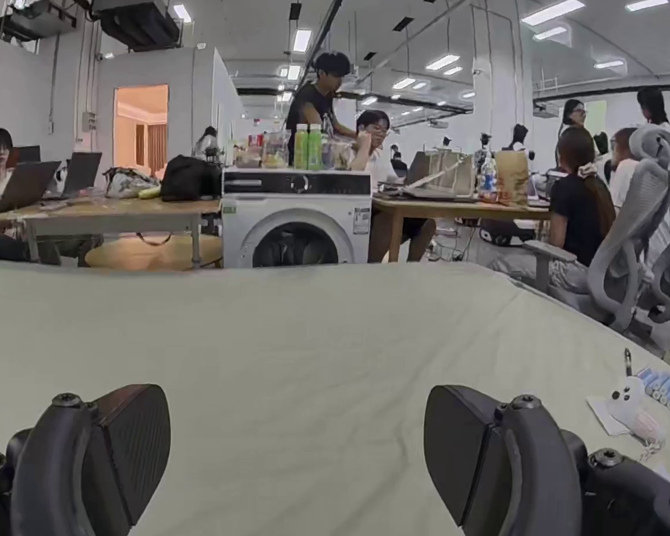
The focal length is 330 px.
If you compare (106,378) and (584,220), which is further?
(584,220)

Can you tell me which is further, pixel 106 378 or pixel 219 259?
pixel 219 259

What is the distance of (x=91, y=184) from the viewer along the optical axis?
4.205 feet

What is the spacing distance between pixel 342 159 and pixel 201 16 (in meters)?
7.698

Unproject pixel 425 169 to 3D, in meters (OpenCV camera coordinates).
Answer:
(0.445, -0.467, 1.515)

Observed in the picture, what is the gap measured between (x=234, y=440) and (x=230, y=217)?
0.972 meters

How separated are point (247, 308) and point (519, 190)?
1.319 m

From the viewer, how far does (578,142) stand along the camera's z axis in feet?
3.886

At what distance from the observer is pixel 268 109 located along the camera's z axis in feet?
24.534

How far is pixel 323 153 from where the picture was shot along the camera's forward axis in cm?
123.1

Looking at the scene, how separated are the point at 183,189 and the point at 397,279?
77.8 cm

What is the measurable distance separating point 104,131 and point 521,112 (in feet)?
26.235

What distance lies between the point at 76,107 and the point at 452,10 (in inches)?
290.14

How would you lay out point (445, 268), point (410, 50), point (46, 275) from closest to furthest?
point (46, 275) < point (445, 268) < point (410, 50)

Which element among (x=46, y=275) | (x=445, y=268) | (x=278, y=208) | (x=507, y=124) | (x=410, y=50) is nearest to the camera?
(x=46, y=275)

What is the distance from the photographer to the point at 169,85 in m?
4.845

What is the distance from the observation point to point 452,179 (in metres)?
1.352

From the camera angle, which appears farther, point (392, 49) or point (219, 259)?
point (392, 49)

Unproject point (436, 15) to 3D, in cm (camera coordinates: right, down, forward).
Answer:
(271.7, -610.3, 637.2)

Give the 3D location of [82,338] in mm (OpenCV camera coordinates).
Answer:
(-446, 138, 471)

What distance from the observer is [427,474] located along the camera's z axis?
0.305 metres

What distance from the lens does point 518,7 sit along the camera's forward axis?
4709 mm

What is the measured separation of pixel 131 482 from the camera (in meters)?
0.071
